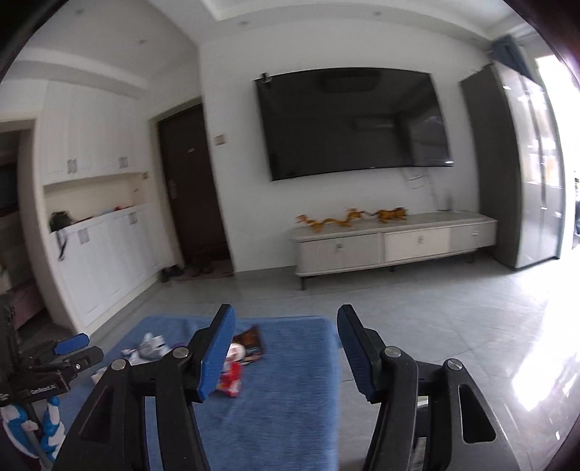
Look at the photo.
At what distance from the camera does the point at 374,256 appear?
A) 0.37m
B) 0.75m
C) 3.09m
D) 1.52m
-> D
Depth reading at the point at 436,109?
A) 1.26m
B) 2.33m
C) 4.31m
-> A
Please give distance of the point at 436,109 from the point at 374,256.
A) 0.69m
B) 2.88m
C) 1.41m
-> C
Measure the straight-line distance from the point at 166,86 to the point at 279,287.
A) 9.41m
B) 2.62m
C) 4.97m
-> B
Camera-to-point at 166,86 range?
A) 6.99m
B) 3.55m
C) 1.80m
-> C
What's the distance from my viewpoint to the point at 223,415?
A) 0.14m
B) 0.07m
C) 0.29m
D) 0.58m
-> C
closest to cam between the point at 279,287 and the point at 415,316?
A) the point at 279,287
B) the point at 415,316
-> B
For this image, is the point at 274,82 less than 2.6m away from the camera?
A) No
B) Yes
-> B
